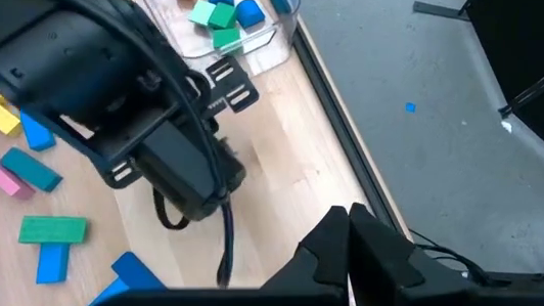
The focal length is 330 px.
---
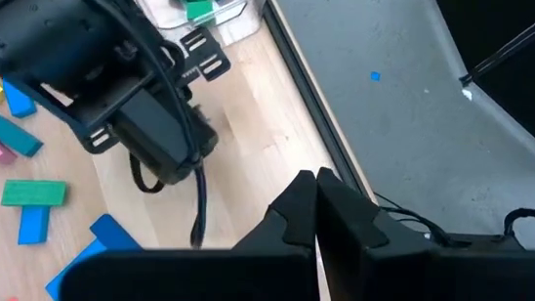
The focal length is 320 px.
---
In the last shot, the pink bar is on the left.
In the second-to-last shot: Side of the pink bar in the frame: left.
